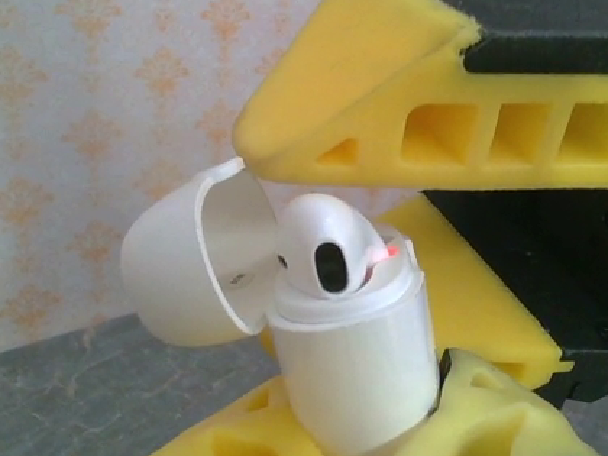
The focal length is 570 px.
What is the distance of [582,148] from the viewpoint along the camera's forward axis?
8.4 centimetres

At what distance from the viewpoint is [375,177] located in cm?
8.4

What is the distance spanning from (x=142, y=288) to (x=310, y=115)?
3.3cm

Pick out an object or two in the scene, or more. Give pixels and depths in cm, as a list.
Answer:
- white earbud (327, 249): 6.6 cm
- white charging case (358, 355): 6.5 cm

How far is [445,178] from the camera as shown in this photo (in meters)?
0.08

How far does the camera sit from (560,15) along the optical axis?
2.91 inches

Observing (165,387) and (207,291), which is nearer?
(207,291)

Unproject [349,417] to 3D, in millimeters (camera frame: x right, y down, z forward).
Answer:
(5, 22, 67)

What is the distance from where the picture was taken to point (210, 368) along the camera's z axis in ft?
2.10

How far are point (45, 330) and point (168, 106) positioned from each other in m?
0.28

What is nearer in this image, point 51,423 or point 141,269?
point 141,269

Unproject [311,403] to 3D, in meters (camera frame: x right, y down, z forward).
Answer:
(0.001, 0.020, 0.068)

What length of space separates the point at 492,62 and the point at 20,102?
55.7cm

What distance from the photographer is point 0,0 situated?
49.5cm

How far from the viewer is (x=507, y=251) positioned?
136 millimetres

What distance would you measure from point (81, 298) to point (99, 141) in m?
0.19

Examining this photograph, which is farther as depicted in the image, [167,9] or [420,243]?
[167,9]

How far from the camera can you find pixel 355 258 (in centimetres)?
6.6
